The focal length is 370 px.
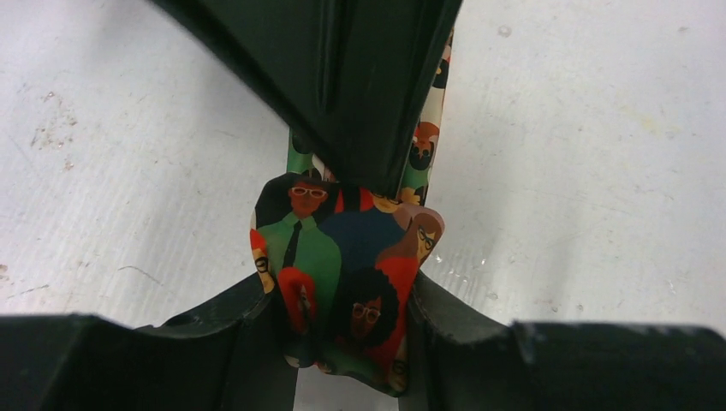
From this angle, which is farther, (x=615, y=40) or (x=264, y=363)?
(x=615, y=40)

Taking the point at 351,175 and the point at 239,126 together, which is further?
the point at 239,126

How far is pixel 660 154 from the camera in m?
0.167

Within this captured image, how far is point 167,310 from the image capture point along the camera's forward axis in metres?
0.150

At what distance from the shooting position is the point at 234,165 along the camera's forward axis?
0.525 feet

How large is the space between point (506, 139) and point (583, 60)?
0.056 meters

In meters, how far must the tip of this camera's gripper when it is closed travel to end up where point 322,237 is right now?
0.061

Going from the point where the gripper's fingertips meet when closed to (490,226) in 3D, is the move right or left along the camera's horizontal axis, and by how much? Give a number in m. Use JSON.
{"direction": "right", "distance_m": 0.061}

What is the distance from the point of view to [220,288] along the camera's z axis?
15.2 centimetres

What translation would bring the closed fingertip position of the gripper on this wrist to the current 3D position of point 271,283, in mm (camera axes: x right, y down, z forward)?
(-18, 2, -54)

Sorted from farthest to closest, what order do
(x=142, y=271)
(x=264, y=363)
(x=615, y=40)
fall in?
(x=615, y=40)
(x=142, y=271)
(x=264, y=363)

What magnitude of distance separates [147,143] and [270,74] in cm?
10.5

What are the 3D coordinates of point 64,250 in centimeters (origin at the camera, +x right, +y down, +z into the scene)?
(-12.3, 1.7, 15.3)

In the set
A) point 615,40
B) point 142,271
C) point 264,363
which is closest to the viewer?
point 264,363

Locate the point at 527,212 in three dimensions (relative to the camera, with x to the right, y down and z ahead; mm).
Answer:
(73, 1, 161)

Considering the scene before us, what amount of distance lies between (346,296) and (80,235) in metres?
0.132

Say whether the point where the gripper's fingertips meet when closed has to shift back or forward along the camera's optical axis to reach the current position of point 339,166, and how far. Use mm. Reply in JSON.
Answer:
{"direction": "back", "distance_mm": 49}

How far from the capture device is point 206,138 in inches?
6.35

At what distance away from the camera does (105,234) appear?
154 mm

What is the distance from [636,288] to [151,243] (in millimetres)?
207

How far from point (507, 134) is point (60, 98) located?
0.200 m

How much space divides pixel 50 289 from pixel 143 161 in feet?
0.209

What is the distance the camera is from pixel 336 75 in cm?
8.6

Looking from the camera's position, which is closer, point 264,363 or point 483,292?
point 264,363

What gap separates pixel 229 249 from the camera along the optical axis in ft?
0.507

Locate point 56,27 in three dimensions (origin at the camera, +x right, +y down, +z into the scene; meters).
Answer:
(-0.139, -0.083, 0.167)

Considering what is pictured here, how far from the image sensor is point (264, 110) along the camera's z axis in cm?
16.4
